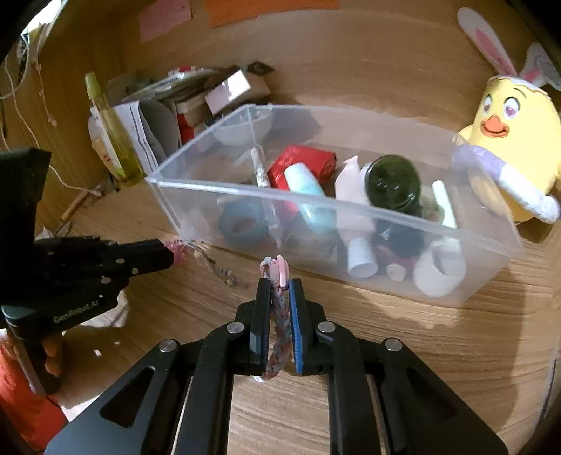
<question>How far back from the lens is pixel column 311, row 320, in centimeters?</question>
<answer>roughly 8.7 centimeters</answer>
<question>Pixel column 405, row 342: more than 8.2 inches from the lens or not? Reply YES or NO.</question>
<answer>NO</answer>
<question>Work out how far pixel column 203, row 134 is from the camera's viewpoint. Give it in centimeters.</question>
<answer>roughly 18.3 centimeters</answer>
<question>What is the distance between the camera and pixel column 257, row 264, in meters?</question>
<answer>roughly 0.174 meters</answer>
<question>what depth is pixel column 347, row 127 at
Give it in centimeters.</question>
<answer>roughly 20.7 centimeters</answer>
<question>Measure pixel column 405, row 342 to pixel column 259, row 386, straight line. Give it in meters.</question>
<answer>roughly 0.099 meters</answer>
